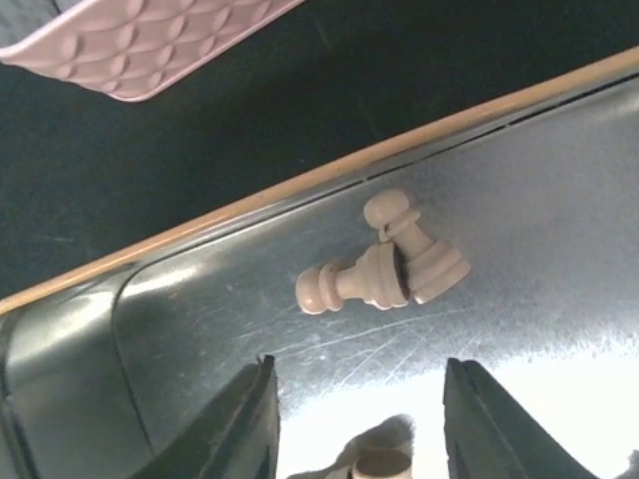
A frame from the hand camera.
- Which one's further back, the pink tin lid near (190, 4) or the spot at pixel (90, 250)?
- The spot at pixel (90, 250).
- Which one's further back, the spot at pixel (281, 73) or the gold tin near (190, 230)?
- The spot at pixel (281, 73).
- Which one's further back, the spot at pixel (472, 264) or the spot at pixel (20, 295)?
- The spot at pixel (472, 264).
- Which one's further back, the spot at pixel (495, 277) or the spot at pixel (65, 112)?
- The spot at pixel (65, 112).
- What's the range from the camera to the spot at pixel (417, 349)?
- 0.140 metres.
